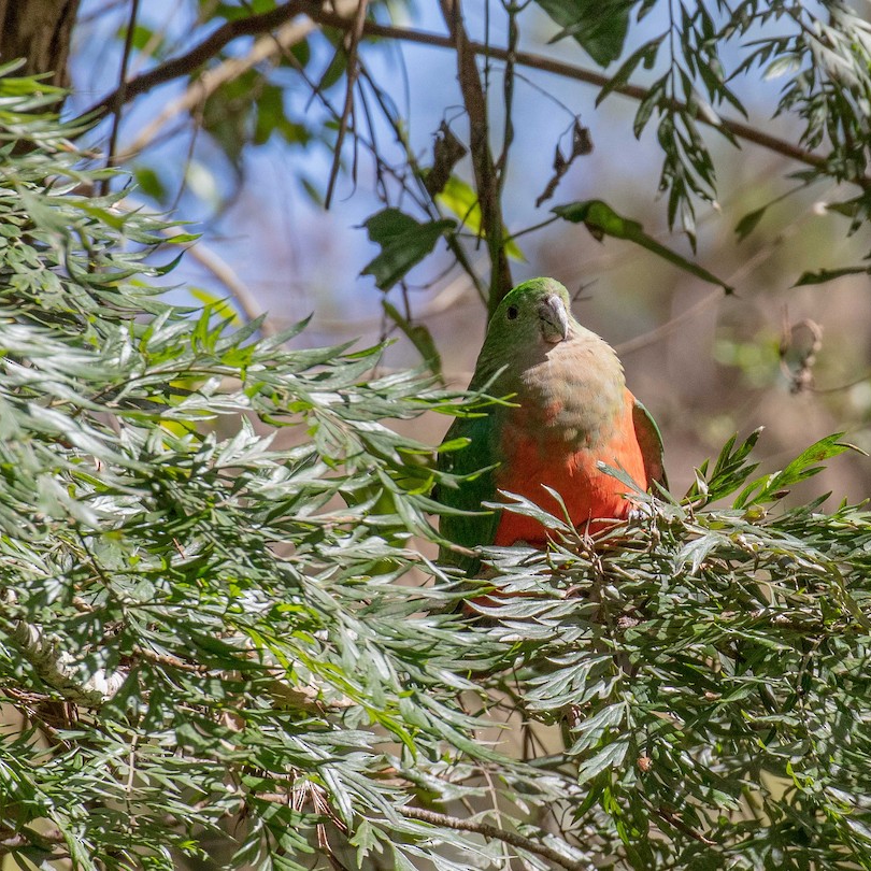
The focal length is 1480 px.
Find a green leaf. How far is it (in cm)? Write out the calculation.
Pixel: (628, 232)
Opposite edges: (557, 205), (734, 288)
Size in the image = √((734 - 557)² + (288 - 205)²) = 195 px
Actual size ≈ 14.5 cm
Depth = focal length · actual size / size in the image = 1480 · 14.5 / 195 = 110.1 cm
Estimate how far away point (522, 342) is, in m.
1.152
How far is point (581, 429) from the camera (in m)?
1.085
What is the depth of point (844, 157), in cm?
108.3
